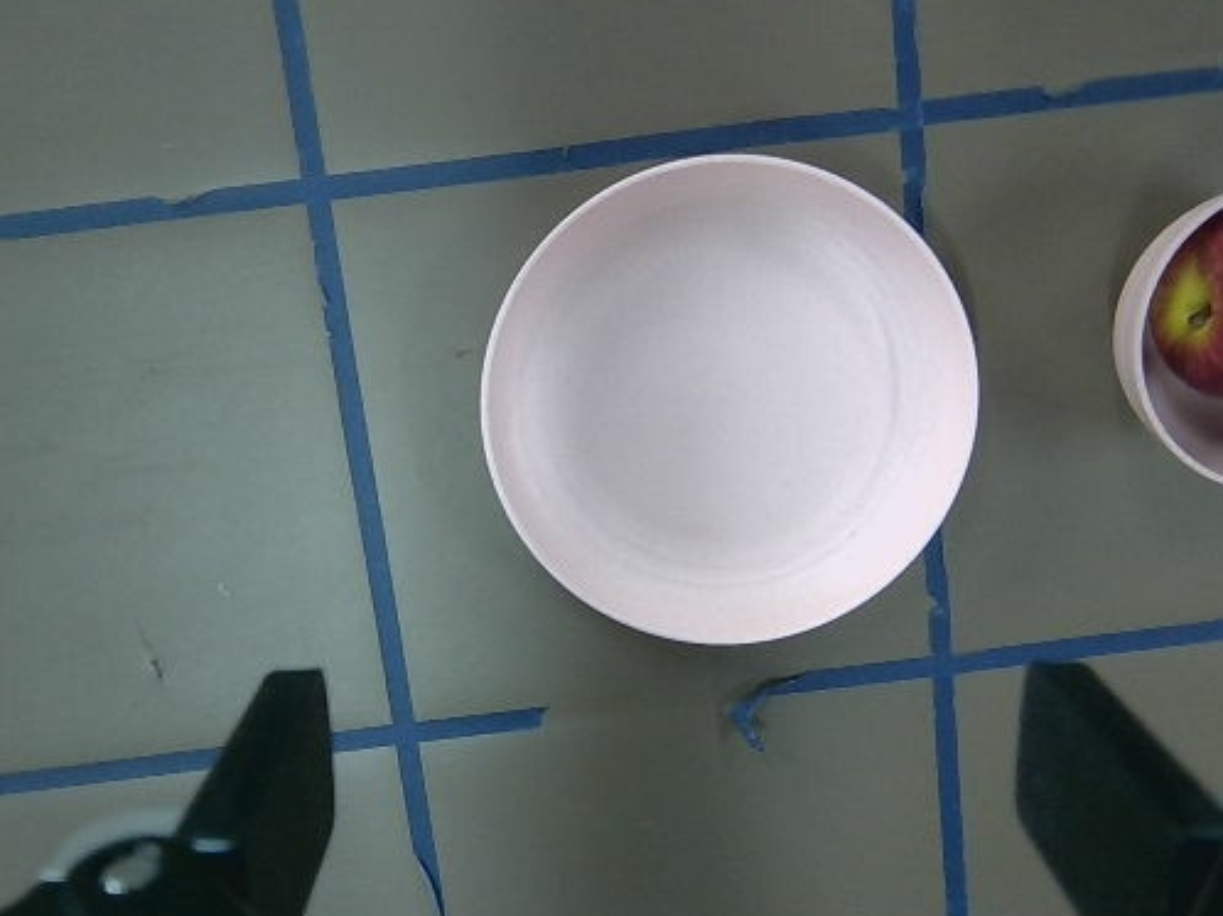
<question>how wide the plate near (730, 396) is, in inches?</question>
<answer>7.8</answer>
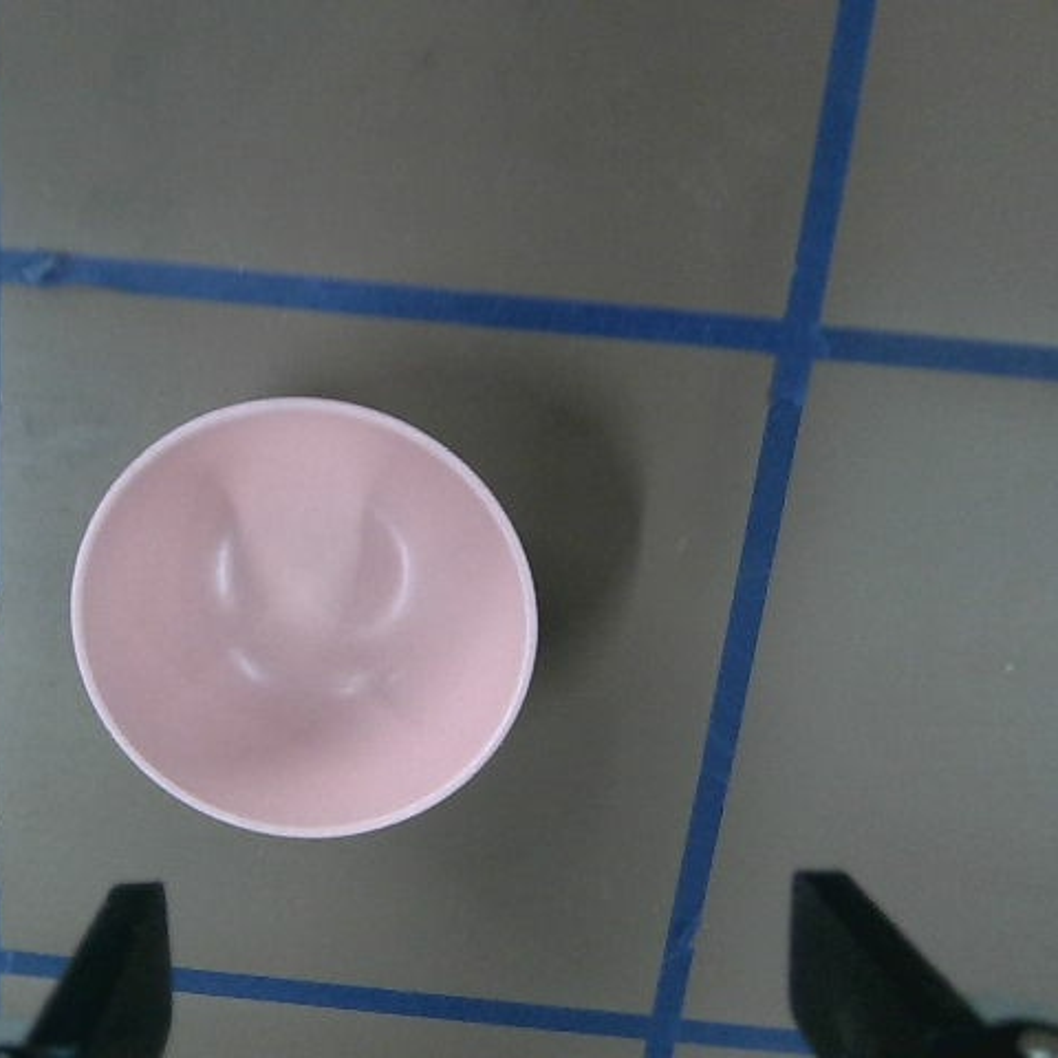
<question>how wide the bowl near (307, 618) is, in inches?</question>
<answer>4.7</answer>
